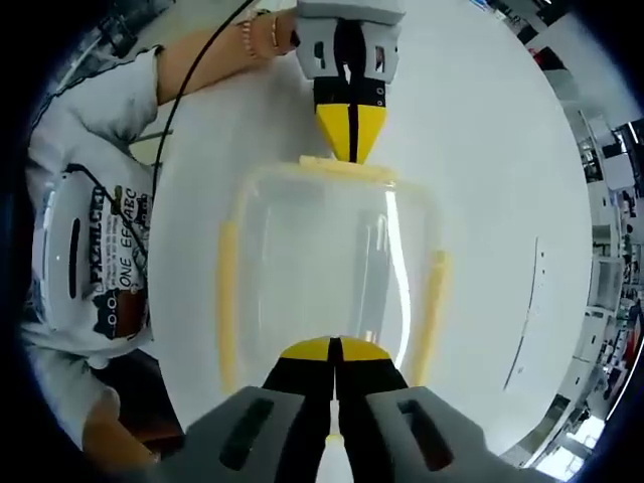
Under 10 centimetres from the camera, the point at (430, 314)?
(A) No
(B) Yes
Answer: (A) No
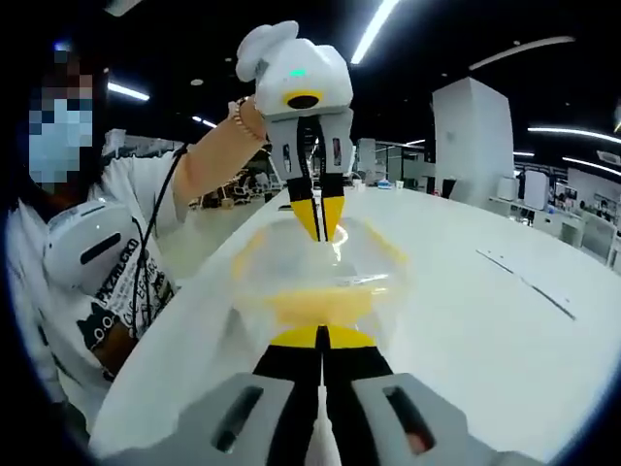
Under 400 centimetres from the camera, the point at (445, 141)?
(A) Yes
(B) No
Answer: (A) Yes
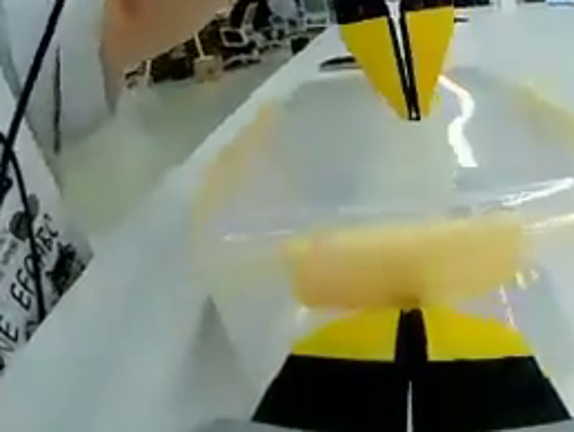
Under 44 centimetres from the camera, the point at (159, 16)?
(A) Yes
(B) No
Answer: (A) Yes
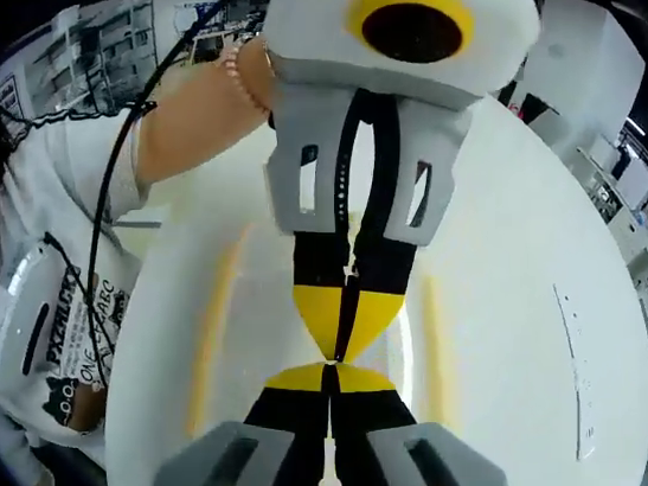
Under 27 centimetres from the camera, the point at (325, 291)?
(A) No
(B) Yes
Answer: (B) Yes
